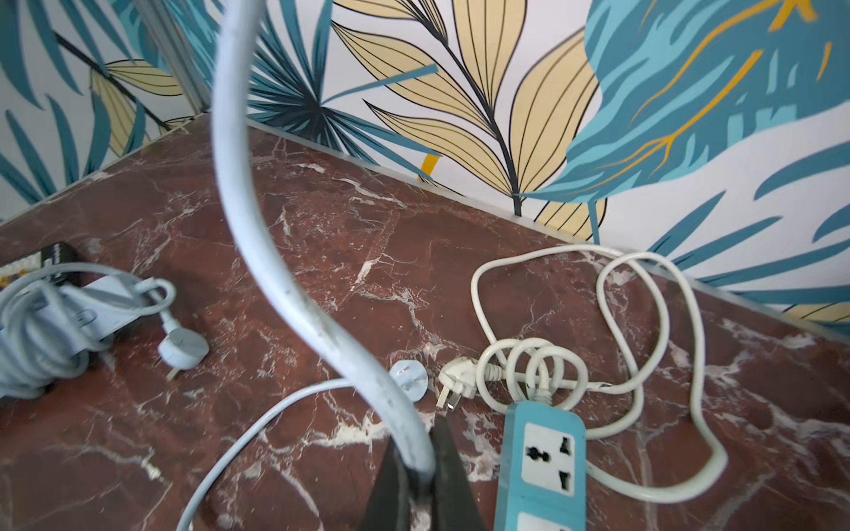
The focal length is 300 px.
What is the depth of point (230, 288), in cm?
34.3
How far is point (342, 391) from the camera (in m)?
0.279
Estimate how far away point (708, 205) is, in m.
0.326
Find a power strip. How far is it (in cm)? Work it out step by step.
Position in the image: (541, 502)
Edge pixels: (500, 465), (585, 466)
Size in the image = √((585 - 500)² + (466 - 465)²) = 85 px
True size ≈ 5.6 cm
Depth = focal length · true size / size in the image = 300 · 5.6 / 85 = 19.8 cm
